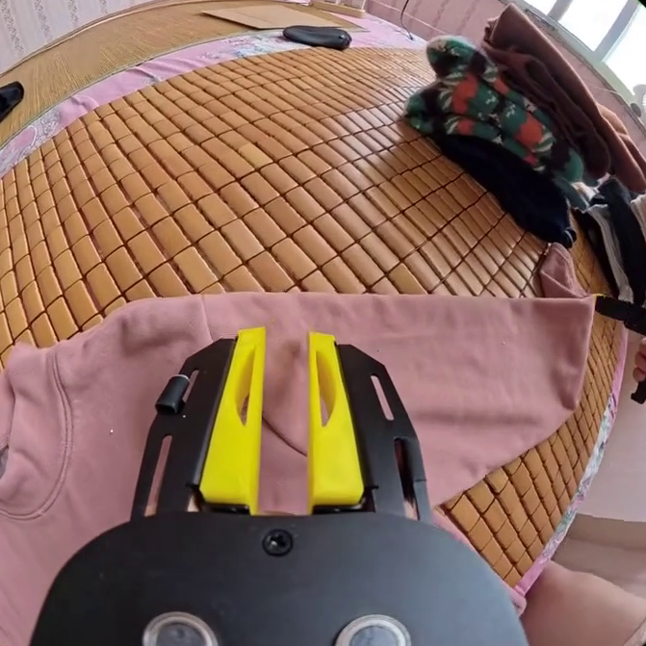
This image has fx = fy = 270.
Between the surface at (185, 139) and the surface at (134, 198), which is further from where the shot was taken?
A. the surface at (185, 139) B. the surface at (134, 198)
A. the surface at (185, 139)

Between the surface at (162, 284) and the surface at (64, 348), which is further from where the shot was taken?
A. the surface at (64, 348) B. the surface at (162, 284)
B. the surface at (162, 284)

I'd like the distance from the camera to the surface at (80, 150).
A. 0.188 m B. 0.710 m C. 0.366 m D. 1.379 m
A. 0.188 m

